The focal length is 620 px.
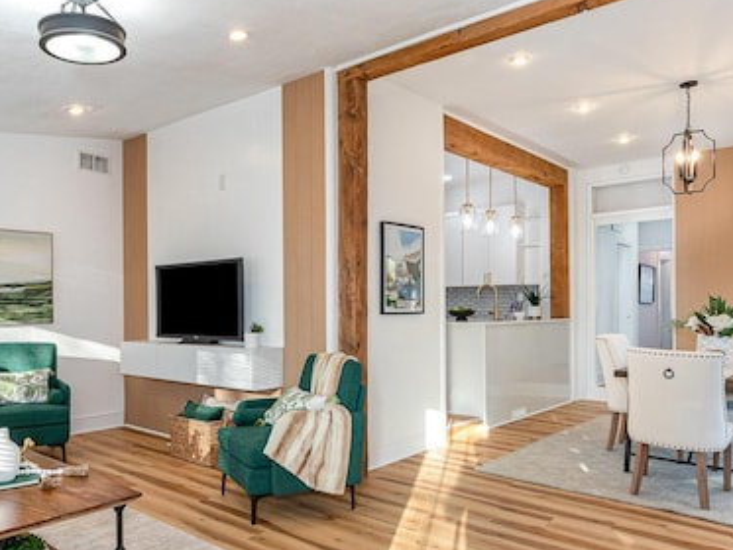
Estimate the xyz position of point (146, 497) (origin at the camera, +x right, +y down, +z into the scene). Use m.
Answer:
(-1.44, 1.46, 3.80)

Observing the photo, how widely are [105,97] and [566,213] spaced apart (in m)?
5.78

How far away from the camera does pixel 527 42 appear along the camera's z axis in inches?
171

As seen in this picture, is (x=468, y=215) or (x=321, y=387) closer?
(x=321, y=387)

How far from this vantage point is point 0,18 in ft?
10.5

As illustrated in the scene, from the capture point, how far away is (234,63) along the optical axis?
13.9 ft

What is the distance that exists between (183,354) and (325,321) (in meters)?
1.49

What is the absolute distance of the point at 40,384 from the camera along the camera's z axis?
4.61m

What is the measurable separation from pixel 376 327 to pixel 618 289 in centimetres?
536

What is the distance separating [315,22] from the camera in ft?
12.1

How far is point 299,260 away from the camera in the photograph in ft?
15.1

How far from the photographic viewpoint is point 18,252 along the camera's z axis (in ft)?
17.3

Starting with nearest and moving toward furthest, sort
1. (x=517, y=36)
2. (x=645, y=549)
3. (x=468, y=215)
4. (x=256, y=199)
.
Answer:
(x=645, y=549)
(x=517, y=36)
(x=256, y=199)
(x=468, y=215)

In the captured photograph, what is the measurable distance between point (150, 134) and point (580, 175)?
17.6 ft

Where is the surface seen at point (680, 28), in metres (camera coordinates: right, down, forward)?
(1.89, -1.50, 4.27)

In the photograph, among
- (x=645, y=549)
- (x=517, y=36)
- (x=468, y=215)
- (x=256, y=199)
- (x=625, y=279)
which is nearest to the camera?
(x=645, y=549)

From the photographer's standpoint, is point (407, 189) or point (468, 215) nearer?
point (407, 189)

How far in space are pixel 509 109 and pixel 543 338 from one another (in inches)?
110

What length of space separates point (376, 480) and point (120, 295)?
3367 mm

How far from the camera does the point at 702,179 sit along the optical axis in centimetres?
753

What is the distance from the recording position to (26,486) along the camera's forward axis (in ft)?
8.15

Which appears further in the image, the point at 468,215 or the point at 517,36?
the point at 468,215

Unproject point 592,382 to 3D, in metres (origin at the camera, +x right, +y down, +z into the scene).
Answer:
(2.79, 1.38, 8.18)
